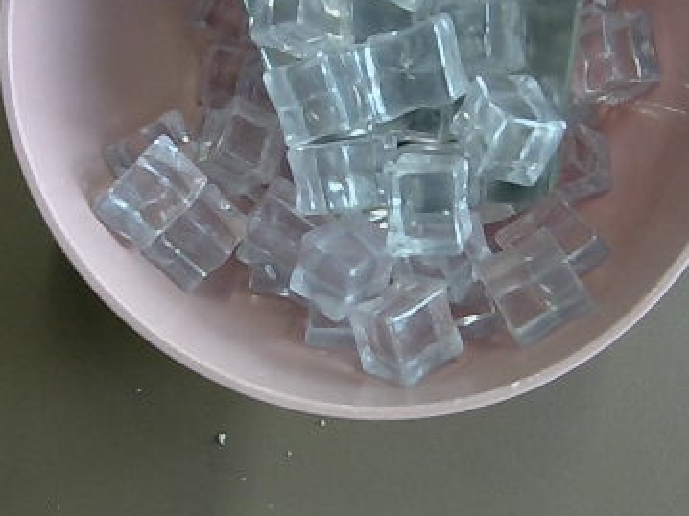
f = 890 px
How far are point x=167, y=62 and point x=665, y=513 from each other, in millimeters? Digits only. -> 243
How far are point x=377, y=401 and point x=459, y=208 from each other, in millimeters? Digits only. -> 57
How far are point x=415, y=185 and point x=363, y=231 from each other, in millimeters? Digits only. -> 20
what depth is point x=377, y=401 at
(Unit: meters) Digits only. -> 0.237
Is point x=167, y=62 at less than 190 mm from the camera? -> no
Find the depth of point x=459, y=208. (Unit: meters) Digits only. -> 0.242
